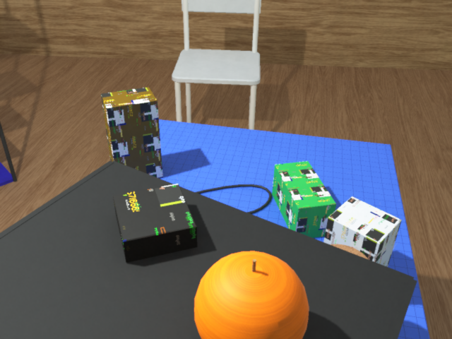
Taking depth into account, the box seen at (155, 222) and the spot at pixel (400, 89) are 10.6 feet apart.
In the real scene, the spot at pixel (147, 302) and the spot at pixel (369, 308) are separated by 0.6 feet, point to point.
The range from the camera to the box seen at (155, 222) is 1.4 feet.
